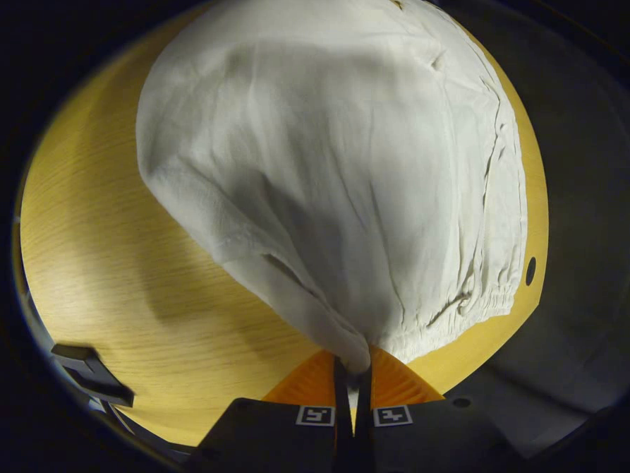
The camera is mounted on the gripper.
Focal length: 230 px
- point (488,169) / the white trousers at (335,164) distance (centimeters): 17.6
- the white trousers at (335,164) or point (468,360) in front: white trousers at (335,164)
- lens-to-point (310,212) distance (centimeters): 11.9
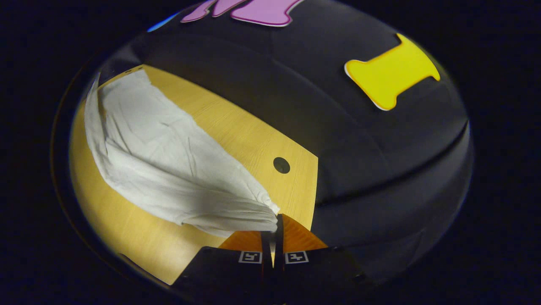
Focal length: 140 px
- point (382,180) / the table at (236,127) distance (centimeters): 67.9
- the table at (236,127) or point (188,112) in front: point (188,112)
- lens-to-point (269,99) distance (centimeters): 41.5
